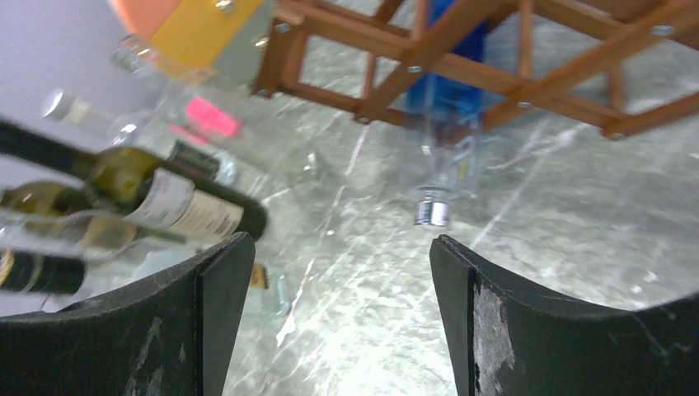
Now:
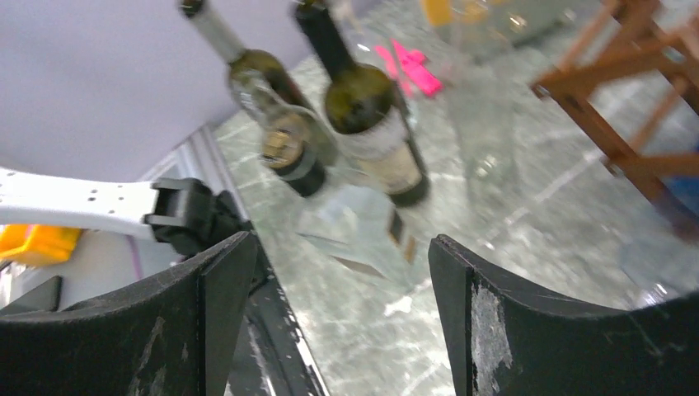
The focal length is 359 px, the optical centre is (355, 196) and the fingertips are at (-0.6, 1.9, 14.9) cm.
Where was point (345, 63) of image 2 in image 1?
[76, 157]
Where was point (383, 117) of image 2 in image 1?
[152, 183]
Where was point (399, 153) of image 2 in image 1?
[196, 203]
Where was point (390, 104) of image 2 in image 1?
[154, 169]
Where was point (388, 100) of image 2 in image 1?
[154, 166]
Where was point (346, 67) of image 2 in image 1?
[79, 160]
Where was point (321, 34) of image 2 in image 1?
[18, 147]
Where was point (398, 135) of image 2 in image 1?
[182, 190]
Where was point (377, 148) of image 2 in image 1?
[169, 210]
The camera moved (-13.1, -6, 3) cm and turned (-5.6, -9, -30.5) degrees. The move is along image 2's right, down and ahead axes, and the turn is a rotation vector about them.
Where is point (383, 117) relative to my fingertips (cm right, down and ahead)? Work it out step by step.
Match in image 1: (152, 183)
Lens distortion: small
Corrected for the turn = (152, 183) rotated by (5.6, 9, 30.5) degrees = (256, 68)
Shift in x = 256 - 383 = -127 px
Pixels from centre = 256 - 355 = -99 px
Depth = (focal length · move right - pixels from centre · move ahead) / shift = (359 · (-13.1) - (-99) · 3) / (-127) = (-4702.9 - (-297)) / (-127) = -4405.9 / (-127) = 34.7 cm
Right of the camera = (x - centre x) · depth / focal length = (383 - 355) · 34.7 / 359 = 2.7 cm
Down from the camera = (y - centre y) · depth / focal length = (117 - 196) · 34.7 / 359 = -7.6 cm
From the fingertips = (right, down, depth) - fingertips = (2.7, -7.6, 34.7) - (-0.6, 1.9, 14.9) = (3.3, -9.5, 19.8) cm
Between the fingers? no
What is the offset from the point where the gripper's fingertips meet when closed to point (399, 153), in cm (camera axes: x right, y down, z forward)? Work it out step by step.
Match in image 1: (196, 203)
Lens distortion: small
Corrected for the turn = (196, 203) rotated by (5.6, 9, 30.5) degrees = (282, 106)
Shift in x = 282 - 399 = -117 px
Pixels from centre = 282 - 355 = -73 px
Depth = (focal length · move right - pixels from centre · move ahead) / shift = (359 · (-13.1) - (-73) · 3) / (-117) = (-4702.9 - (-219)) / (-117) = -4483.9 / (-117) = 38.3 cm
Right of the camera = (x - centre x) · depth / focal length = (399 - 355) · 38.3 / 359 = 4.7 cm
Down from the camera = (y - centre y) · depth / focal length = (153 - 196) · 38.3 / 359 = -4.6 cm
From the fingertips = (right, down, depth) - fingertips = (4.7, -4.6, 38.3) - (-0.6, 1.9, 14.9) = (5.3, -6.5, 23.4) cm
Between the fingers? no
